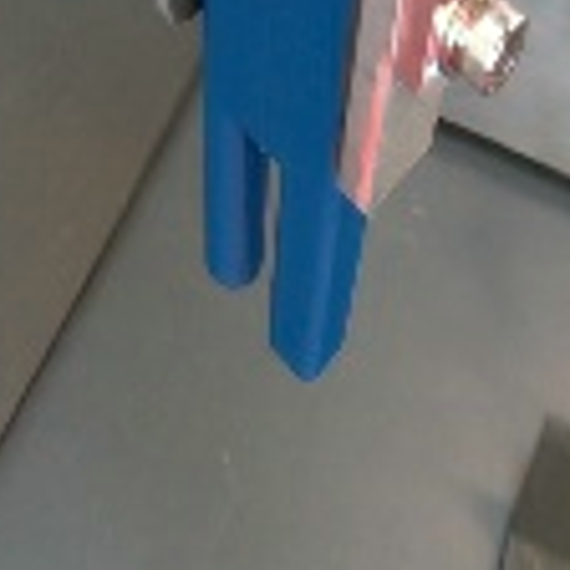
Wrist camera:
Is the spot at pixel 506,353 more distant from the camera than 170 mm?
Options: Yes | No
Yes

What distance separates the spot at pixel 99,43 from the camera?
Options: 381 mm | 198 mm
381 mm

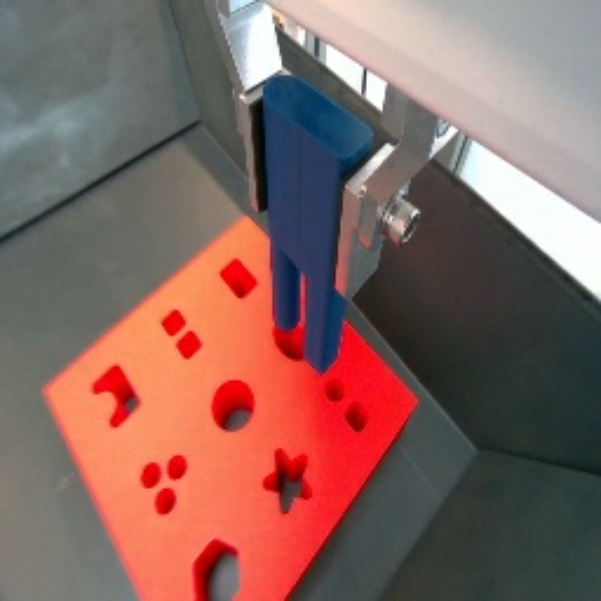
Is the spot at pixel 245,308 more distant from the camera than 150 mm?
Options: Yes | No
Yes

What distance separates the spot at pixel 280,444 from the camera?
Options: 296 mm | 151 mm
296 mm

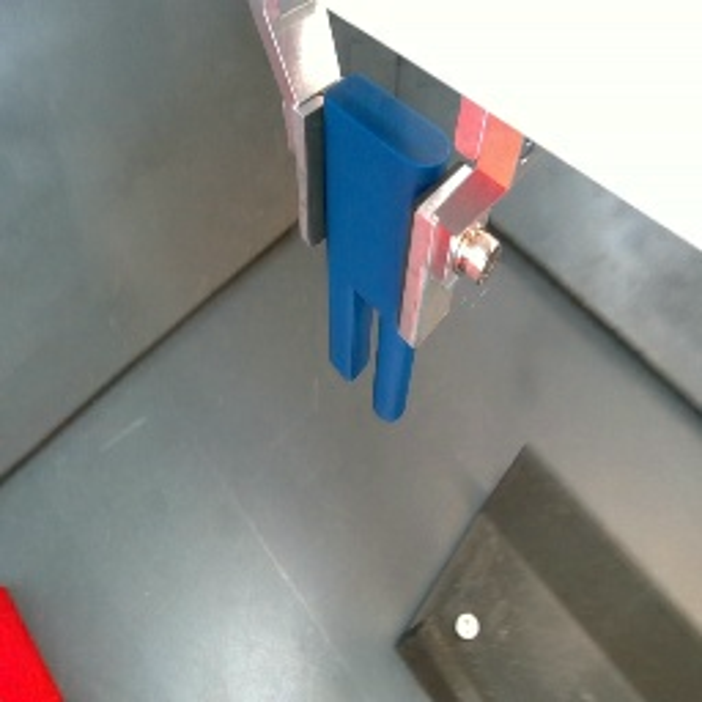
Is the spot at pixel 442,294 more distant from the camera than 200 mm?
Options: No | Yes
No

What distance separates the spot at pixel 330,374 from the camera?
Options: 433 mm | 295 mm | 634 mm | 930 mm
295 mm

